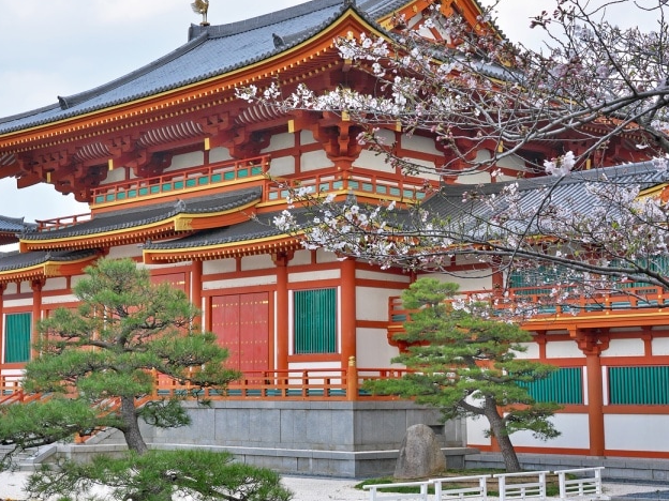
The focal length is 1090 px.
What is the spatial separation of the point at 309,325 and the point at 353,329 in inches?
54.4

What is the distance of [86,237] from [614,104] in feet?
79.9

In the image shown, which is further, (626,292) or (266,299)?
(266,299)

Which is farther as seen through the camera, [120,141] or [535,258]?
[120,141]

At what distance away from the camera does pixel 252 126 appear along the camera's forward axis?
2695cm

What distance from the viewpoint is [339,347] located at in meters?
24.5

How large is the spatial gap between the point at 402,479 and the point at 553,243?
44.5ft

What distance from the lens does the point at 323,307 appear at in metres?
25.1

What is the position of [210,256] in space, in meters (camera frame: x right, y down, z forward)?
(-2.93, 0.14, 25.71)

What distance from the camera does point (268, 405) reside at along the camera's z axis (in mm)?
24040

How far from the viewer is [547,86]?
641 cm

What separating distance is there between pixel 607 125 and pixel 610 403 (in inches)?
454

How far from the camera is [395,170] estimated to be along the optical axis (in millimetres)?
26268

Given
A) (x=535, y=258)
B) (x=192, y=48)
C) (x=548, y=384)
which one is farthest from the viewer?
(x=192, y=48)

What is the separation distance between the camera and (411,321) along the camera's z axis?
70.6 ft

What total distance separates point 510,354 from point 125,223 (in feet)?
36.5

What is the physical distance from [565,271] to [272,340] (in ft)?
59.9

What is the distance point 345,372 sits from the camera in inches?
919

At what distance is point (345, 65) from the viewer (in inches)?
942

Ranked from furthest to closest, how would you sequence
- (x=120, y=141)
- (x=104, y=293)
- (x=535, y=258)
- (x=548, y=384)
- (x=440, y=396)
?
(x=120, y=141) > (x=548, y=384) > (x=440, y=396) > (x=104, y=293) > (x=535, y=258)

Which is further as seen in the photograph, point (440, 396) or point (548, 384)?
point (548, 384)

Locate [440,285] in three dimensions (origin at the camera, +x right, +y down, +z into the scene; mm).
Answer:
(2045, 675, 21554)

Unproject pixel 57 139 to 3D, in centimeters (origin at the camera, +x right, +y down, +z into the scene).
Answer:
(-778, -312, 3018)
